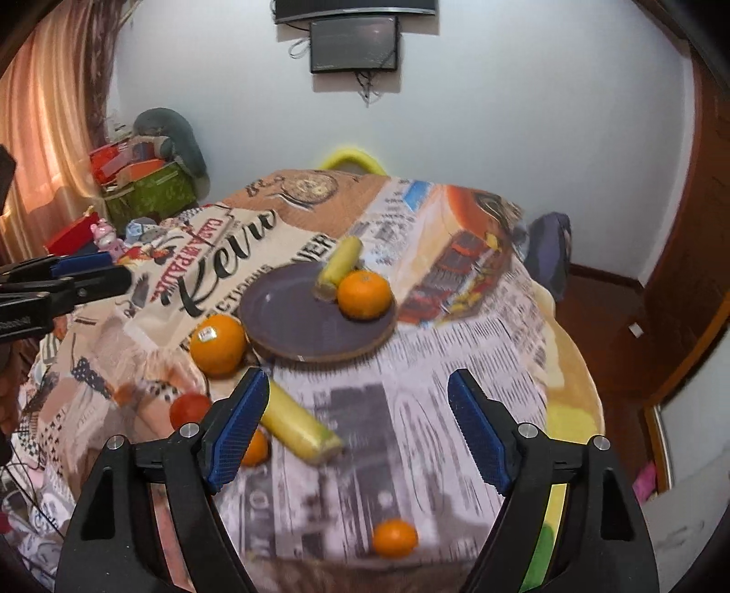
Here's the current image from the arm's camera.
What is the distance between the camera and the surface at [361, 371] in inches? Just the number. 11.4
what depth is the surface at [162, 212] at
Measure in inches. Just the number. 48.6
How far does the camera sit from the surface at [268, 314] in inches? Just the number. 13.3
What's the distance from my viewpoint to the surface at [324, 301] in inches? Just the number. 14.4
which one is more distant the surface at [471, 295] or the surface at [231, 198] surface at [231, 198]
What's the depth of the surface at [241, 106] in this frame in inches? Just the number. 44.4
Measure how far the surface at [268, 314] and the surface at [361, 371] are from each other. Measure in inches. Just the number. 5.3
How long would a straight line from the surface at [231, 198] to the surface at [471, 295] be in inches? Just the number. 21.8
